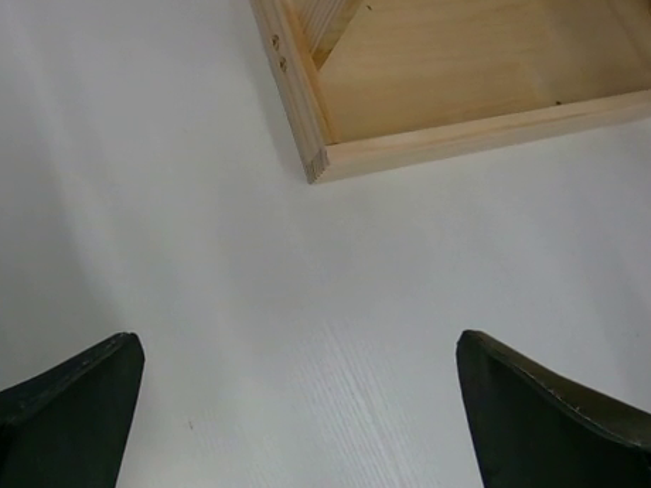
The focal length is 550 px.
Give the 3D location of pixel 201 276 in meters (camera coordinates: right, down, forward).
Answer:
(-0.103, 0.027, 0.455)

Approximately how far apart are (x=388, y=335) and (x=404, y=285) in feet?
0.169

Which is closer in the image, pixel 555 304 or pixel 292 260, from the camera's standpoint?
pixel 292 260

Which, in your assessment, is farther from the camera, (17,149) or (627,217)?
(627,217)

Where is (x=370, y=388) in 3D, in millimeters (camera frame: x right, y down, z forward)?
(39, 126, 479)

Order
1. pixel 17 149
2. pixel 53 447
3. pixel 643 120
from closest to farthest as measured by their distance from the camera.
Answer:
pixel 53 447, pixel 17 149, pixel 643 120

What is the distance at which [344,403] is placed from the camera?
467 millimetres

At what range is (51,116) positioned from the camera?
448 mm

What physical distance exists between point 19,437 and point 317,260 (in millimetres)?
414

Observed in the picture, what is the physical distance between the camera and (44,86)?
0.453m

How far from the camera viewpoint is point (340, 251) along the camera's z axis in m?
0.506

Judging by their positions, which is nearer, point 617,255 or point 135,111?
point 135,111

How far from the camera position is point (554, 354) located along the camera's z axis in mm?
556

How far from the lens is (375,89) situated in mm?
563

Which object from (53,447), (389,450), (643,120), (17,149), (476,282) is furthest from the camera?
(643,120)

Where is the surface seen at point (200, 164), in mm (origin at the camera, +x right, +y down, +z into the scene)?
(-110, -69, 482)

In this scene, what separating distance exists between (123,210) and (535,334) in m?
0.407

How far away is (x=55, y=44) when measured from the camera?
18.35 inches

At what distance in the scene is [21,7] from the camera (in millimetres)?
464

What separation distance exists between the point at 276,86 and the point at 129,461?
13.88 inches

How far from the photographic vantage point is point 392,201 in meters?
0.539

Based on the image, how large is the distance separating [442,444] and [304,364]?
145 mm

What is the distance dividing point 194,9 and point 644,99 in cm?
49.0
